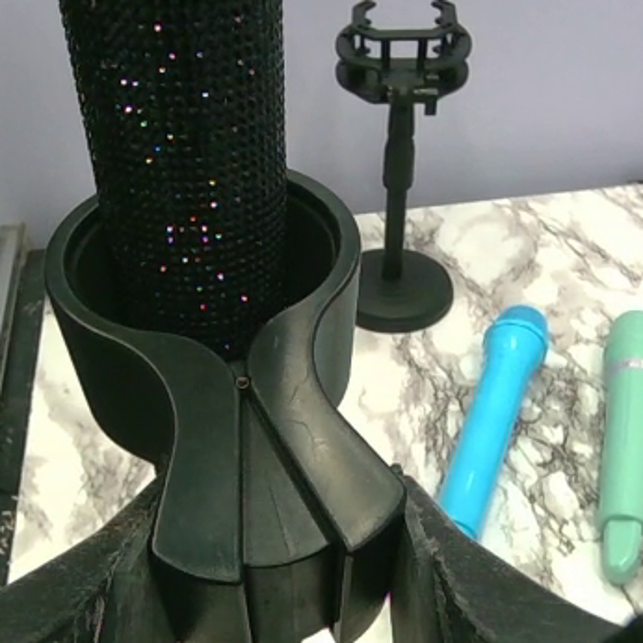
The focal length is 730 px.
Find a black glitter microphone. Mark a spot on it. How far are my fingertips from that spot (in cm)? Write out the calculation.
Where the fingertips would meet: at (289, 492), depth ≈ 14.9 cm
Black glitter microphone: at (171, 25), depth ≈ 11.2 cm
Forward = object depth - fingertip depth = 11.2 - 14.9 = -3.7 cm
Right of the fingertips ≈ -1.7 cm
Down from the fingertips ≈ -7.7 cm
Distance = sqrt(forward^2 + right^2 + down^2) = sqrt((-3.7)^2 + (-1.7)^2 + (-7.7)^2) = 8.7 cm
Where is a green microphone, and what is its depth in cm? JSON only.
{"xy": [634, 354], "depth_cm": 53.8}
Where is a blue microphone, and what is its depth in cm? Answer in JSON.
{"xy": [519, 337], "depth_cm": 54.7}
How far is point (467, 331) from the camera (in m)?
0.621
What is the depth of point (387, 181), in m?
0.577
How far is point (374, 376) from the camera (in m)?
0.584
